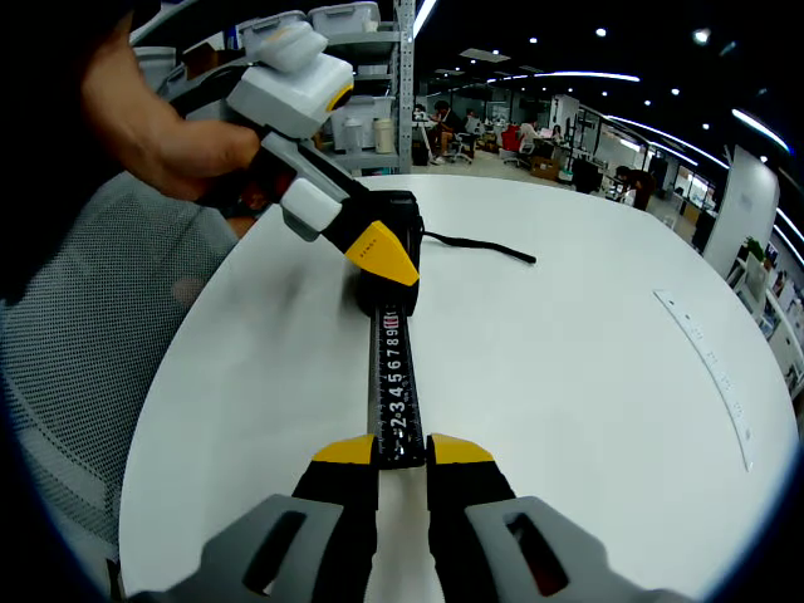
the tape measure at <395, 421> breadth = 25 mm
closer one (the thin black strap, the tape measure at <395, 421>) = the tape measure
